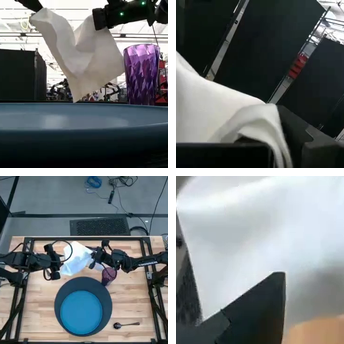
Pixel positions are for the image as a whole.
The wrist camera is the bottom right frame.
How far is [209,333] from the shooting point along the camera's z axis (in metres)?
0.067

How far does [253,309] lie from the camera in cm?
7.7

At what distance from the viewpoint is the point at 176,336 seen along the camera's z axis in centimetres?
84.1

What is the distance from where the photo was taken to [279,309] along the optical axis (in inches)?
3.49

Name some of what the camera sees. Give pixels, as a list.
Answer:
- napkin (336, 279)

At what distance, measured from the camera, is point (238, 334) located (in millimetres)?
66
